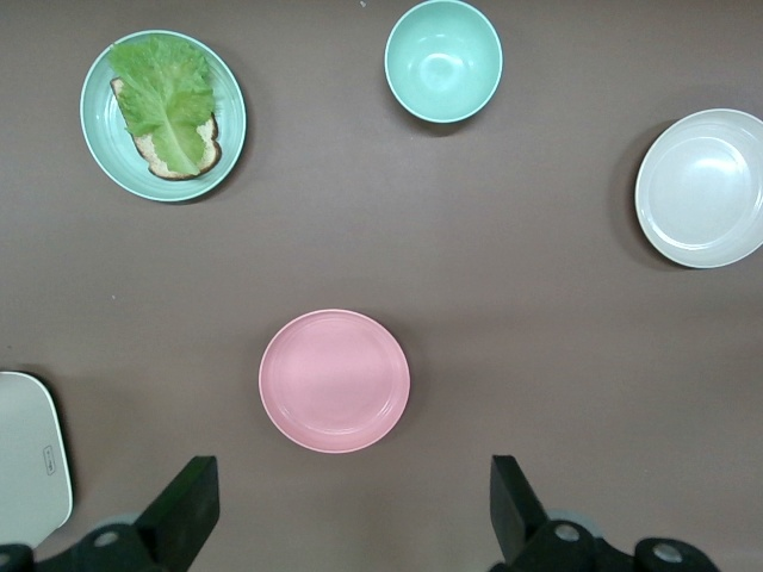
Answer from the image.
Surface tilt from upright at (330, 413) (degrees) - 88 deg
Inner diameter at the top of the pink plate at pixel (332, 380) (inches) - 7.2 inches
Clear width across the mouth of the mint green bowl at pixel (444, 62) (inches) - 5.1 inches
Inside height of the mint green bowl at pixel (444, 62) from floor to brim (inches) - 1.1 inches
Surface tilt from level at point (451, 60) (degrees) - 9 deg
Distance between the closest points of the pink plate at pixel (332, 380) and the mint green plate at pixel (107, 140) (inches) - 7.7 inches
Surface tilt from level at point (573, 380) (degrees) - 0 deg
